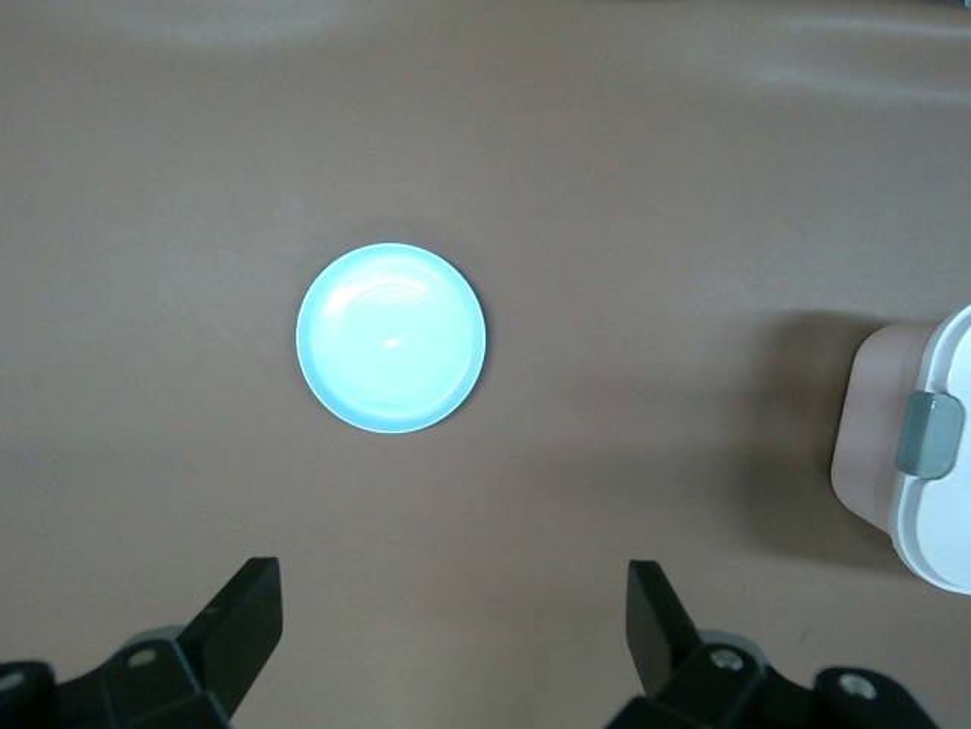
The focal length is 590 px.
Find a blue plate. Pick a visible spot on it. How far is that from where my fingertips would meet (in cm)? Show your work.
Where the fingertips would meet: pixel (453, 593), depth ≈ 16.4 cm
Blue plate: pixel (389, 322), depth ≈ 58.6 cm
Forward = object depth - fingertip depth = 58.6 - 16.4 = 42.2 cm
Right of the fingertips ≈ -9.0 cm
Down from the fingertips ≈ -11.0 cm
Distance = √(forward² + right² + down²) = √(42.2² + (-9.0)² + (-11.0)²) = 44.5 cm
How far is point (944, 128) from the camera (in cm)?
57.6
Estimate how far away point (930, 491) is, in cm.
44.7
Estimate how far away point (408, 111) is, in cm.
57.6
